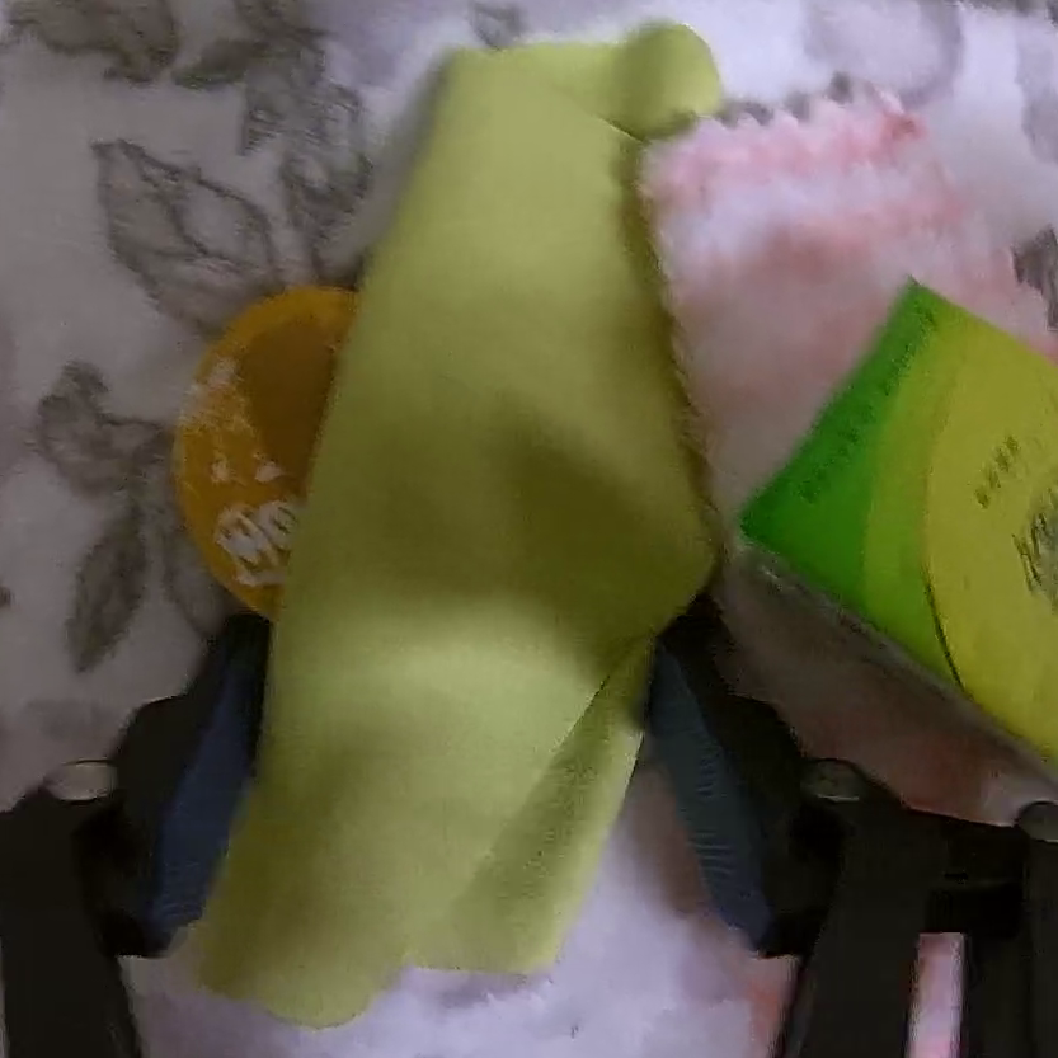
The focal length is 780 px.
Would a sticker reading 'bigger of the pair' be misplaced if it went on the yellow round packet at (250, 414) rather than the lime cloth at (504, 523)?
[A] yes
[B] no
Answer: [A]
If someone claimed the yellow round packet at (250, 414) is smaller than the lime cloth at (504, 523), would they be in error?
[A] yes
[B] no
Answer: [B]
To slide the yellow round packet at (250, 414) horizontally in the image until it touches the green packet at (970, 495), which way does the yellow round packet at (250, 414) move, right or left?
[A] right
[B] left
Answer: [A]
After turning this image 90 degrees to the right, is the yellow round packet at (250, 414) in the bottom or top half?
[A] bottom
[B] top
Answer: [B]
In a camera frame with z pointing forward, is the z-offset from the green packet at (970, 495) to the yellow round packet at (250, 414) positive or negative?
[A] positive
[B] negative
Answer: [A]
